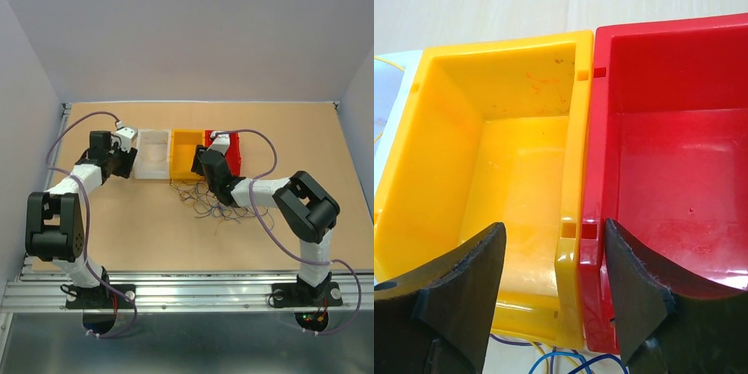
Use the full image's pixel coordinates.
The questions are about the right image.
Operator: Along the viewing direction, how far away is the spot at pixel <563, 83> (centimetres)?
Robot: 22.4
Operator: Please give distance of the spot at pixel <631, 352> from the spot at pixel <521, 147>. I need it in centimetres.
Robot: 20.0
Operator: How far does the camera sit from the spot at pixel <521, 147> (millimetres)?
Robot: 262
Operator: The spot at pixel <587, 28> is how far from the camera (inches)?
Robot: 11.6
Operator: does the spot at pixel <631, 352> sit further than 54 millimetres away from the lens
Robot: yes
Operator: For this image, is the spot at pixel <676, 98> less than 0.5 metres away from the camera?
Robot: yes
